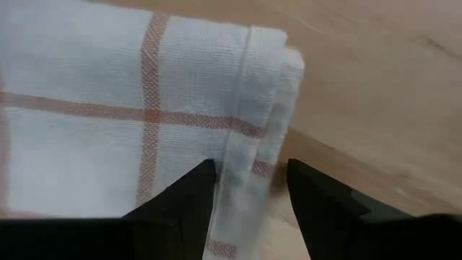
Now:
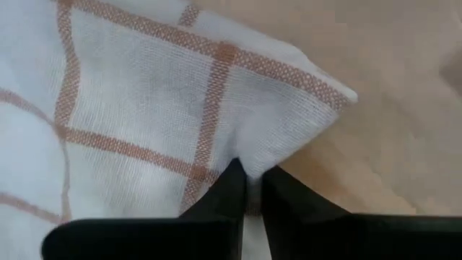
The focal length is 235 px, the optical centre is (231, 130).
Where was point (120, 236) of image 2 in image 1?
on the gripper
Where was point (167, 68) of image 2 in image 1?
out of view
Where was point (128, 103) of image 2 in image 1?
out of view
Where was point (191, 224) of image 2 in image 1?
on the gripper
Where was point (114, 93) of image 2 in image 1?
out of view
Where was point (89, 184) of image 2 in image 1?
out of view
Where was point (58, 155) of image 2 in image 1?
out of view
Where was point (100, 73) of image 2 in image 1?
out of view
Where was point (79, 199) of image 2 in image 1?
out of view
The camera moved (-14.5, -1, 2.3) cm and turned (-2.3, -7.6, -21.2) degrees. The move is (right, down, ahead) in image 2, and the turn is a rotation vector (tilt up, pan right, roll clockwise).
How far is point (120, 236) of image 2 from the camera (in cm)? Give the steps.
Same point in image 1: it moves with the camera, so can't triangulate
Depth by eye ≈ 3.3 cm
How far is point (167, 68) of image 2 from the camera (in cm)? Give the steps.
Same point in image 1: out of view, so can't triangulate
Depth by eye ≈ 10.2 cm
